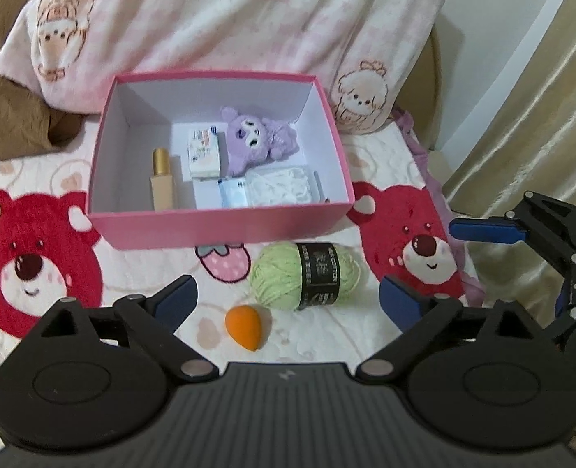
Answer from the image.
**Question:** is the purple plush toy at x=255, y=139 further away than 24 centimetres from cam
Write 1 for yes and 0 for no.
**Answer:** 1

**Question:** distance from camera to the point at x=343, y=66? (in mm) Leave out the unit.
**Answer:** 410

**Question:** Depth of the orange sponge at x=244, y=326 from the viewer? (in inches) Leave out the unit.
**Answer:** 12.4

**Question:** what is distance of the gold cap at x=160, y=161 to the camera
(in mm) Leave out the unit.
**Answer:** 371

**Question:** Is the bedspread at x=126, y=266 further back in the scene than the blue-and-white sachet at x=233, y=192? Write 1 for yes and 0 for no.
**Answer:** 0

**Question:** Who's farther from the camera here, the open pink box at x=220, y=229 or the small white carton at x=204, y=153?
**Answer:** small white carton

